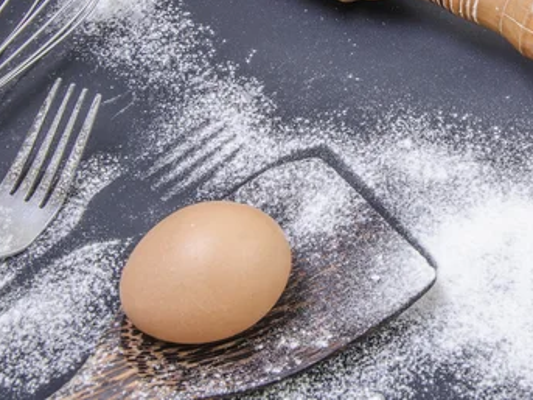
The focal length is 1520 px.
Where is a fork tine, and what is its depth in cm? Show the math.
Pixel: (58, 153)
Opposite edges: (38, 204), (86, 89)
Span in pixels = sqrt((86 - 38)^2 + (204 - 89)^2) = 125 px
Real span ≈ 4.4 cm
Distance = focal length * real span / span in pixels = 1520 * 4.4 / 125 = 53.5 cm
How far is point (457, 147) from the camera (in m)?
0.550
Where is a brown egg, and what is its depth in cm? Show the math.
Pixel: (205, 273)
Opposite edges: (123, 308), (285, 238)
Span in pixels = sqrt((285 - 123)^2 + (308 - 238)^2) = 176 px
Real span ≈ 5.5 cm
Distance = focal length * real span / span in pixels = 1520 * 5.5 / 176 = 47.5 cm
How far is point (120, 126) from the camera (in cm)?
56.2
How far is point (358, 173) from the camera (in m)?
0.546
